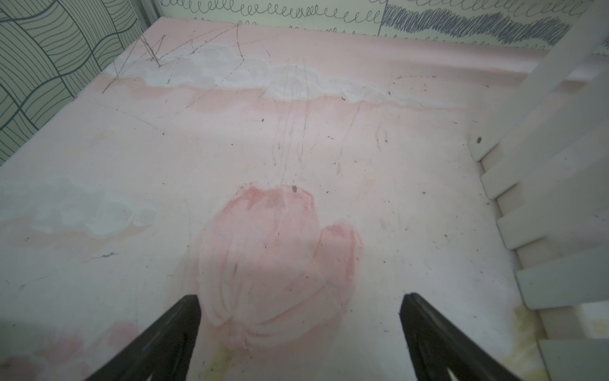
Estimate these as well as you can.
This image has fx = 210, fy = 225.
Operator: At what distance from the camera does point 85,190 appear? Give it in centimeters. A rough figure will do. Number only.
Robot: 17
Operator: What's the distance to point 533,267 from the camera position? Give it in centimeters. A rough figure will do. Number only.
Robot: 13
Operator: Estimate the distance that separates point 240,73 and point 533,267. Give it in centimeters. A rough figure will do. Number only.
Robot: 31
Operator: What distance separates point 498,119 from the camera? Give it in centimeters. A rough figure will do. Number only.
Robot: 18
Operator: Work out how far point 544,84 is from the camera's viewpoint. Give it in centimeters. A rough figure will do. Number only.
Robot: 14
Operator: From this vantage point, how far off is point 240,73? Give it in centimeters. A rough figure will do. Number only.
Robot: 27
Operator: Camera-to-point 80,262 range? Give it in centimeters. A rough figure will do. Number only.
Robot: 14
